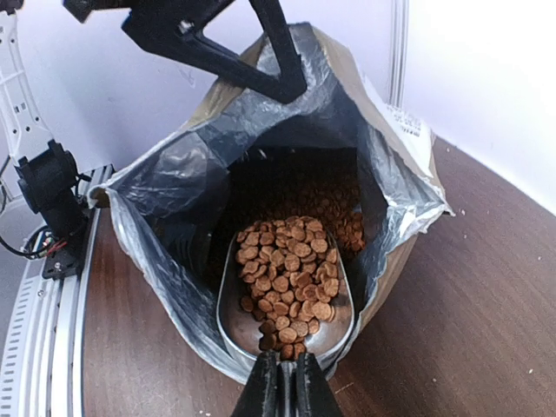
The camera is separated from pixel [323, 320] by 12.9 centimeters.
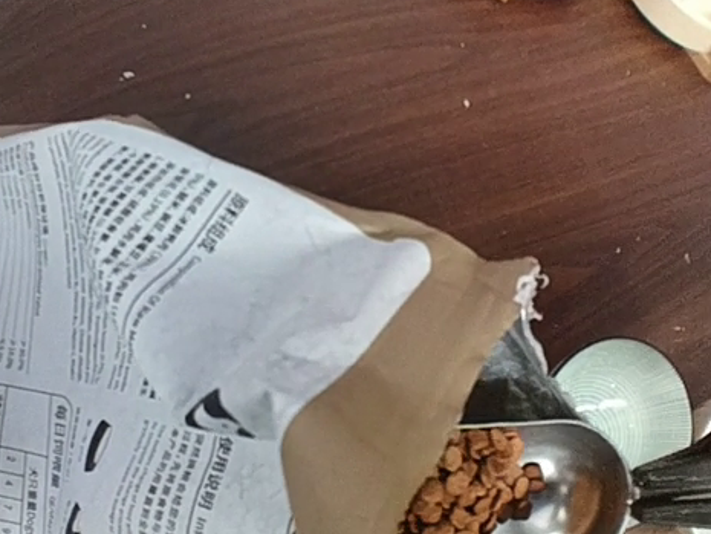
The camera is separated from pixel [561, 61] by 37.2 centimeters.
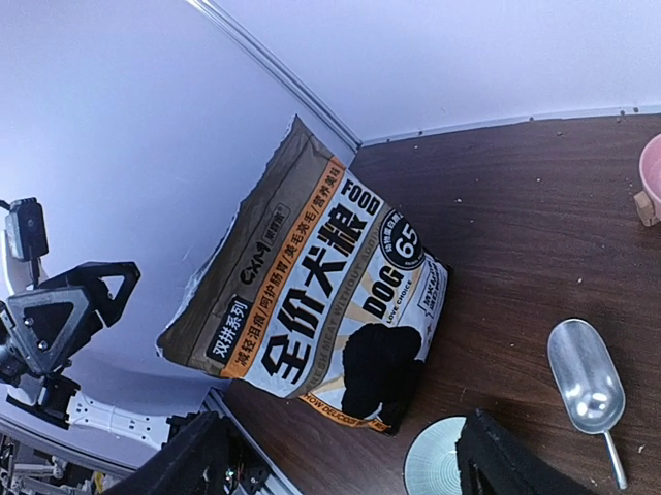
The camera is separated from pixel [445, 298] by 47.1 centimeters.
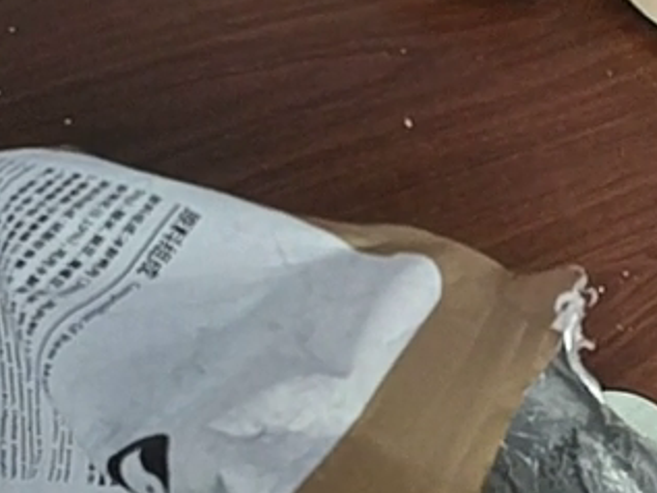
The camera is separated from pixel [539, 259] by 39.1 centimeters.
